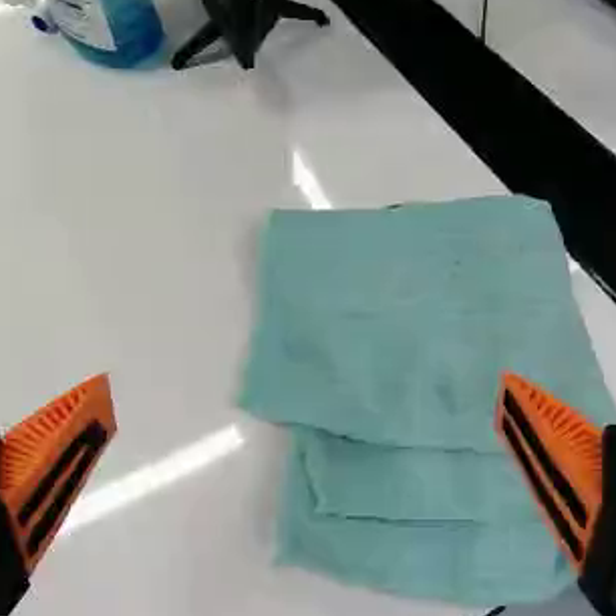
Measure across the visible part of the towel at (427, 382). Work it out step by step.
Real size: about 20.8 cm
Edge pixels: (415, 204), (443, 600)
Size in pixels = sqrt((443 - 415)^2 + (600 - 204)^2) = 397 px
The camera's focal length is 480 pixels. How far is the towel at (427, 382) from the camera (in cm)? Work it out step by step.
Distance = focal length * real size / size in pixels = 480 * 20.8 / 397 = 25.1 cm
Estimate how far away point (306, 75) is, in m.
0.419
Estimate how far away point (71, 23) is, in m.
0.395
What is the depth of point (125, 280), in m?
0.315
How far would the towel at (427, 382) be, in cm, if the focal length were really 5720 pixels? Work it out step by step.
Distance = focal length * real size / size in pixels = 5720 * 20.8 / 397 = 299.7 cm
